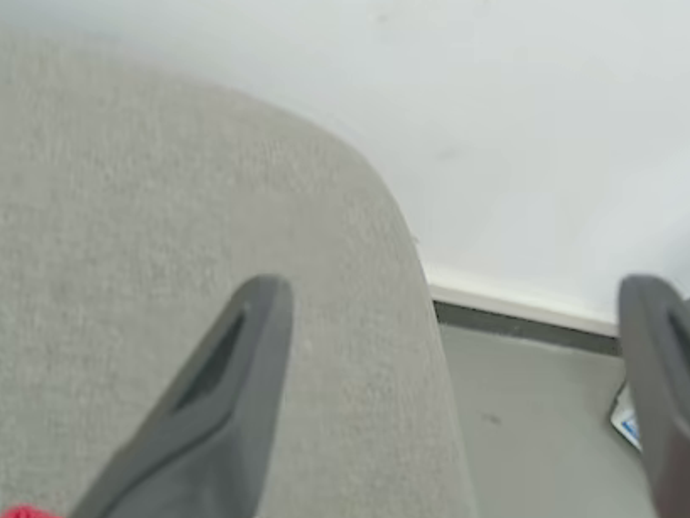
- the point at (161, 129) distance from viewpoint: 40.3 cm
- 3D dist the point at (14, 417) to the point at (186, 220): 12.1 cm
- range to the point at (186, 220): 36.9 cm
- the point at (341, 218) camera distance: 42.4 cm
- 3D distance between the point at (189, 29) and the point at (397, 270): 24.7 cm
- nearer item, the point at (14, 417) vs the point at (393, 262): the point at (14, 417)
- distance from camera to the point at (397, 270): 42.1 cm
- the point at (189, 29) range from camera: 56.0 cm
